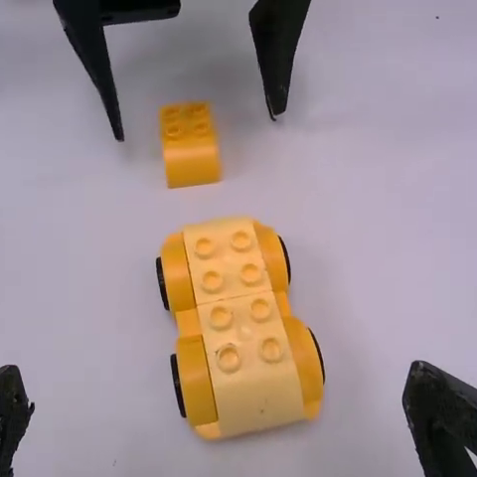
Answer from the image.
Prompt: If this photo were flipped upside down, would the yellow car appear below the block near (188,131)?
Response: No

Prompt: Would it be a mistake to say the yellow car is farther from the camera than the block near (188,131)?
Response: Yes

